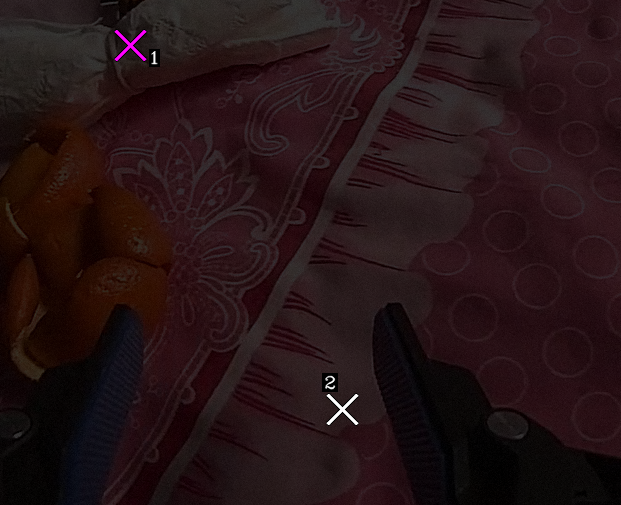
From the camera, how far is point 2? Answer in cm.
15.8 centimeters
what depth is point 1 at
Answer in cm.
20.2 centimeters
